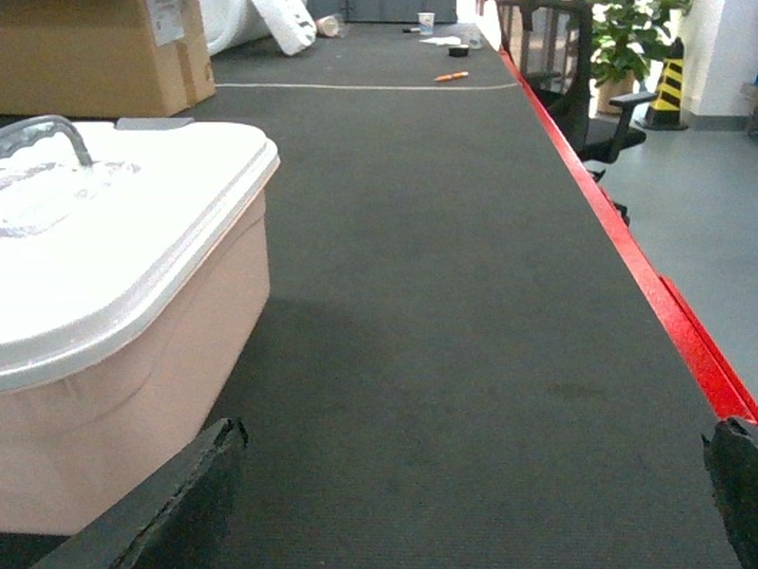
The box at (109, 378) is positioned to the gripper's left.
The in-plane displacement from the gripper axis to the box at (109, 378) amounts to 15 cm left and 9 cm down.
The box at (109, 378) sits 27 cm from the camera.
